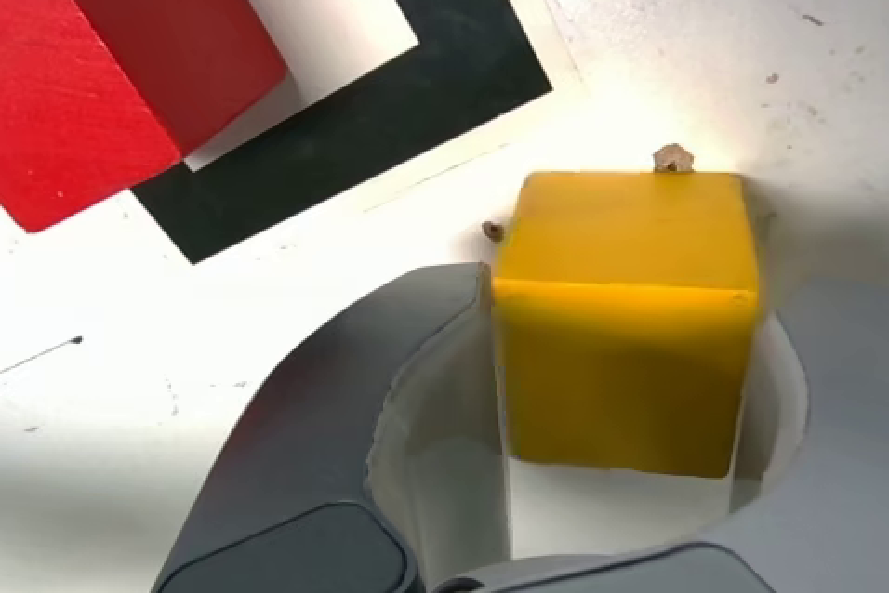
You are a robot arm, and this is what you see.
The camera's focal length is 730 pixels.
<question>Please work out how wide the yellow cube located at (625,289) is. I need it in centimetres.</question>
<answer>~4 centimetres.</answer>
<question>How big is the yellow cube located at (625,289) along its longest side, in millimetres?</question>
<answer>~53 millimetres.</answer>
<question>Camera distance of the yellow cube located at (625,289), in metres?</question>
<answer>~0.10 metres.</answer>
